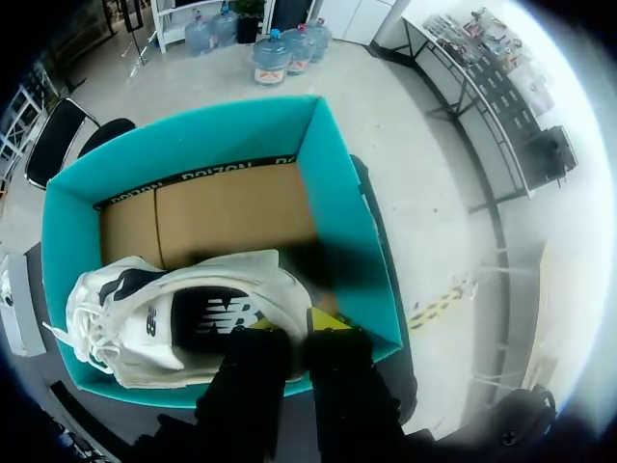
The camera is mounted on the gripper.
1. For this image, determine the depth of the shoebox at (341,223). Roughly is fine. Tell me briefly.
Somewhere near 230 millimetres.
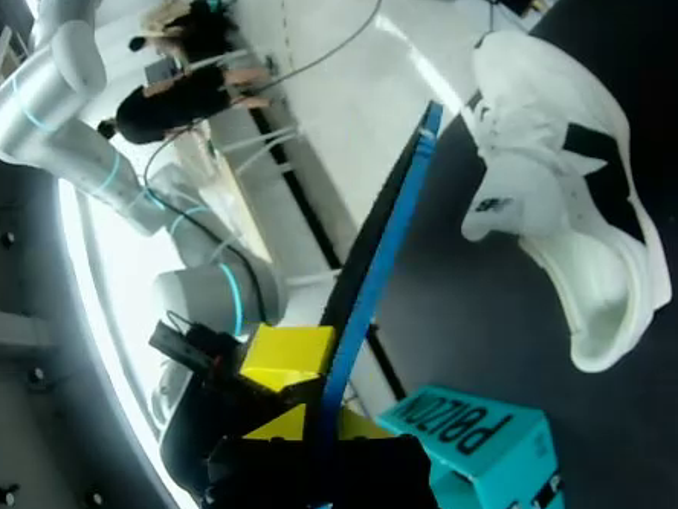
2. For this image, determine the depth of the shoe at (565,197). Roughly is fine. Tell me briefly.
Somewhere near 173 millimetres.
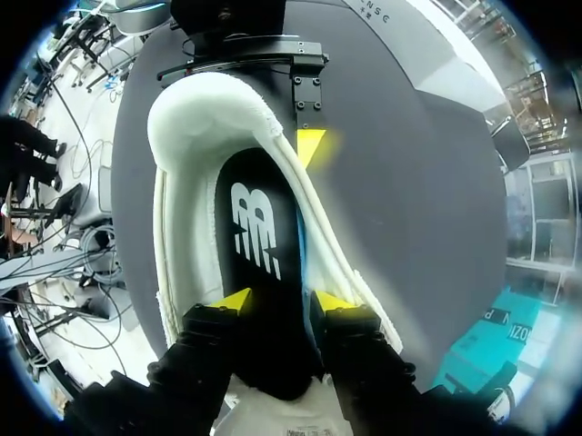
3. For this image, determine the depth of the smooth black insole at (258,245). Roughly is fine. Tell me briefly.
Somewhere near 110 millimetres.
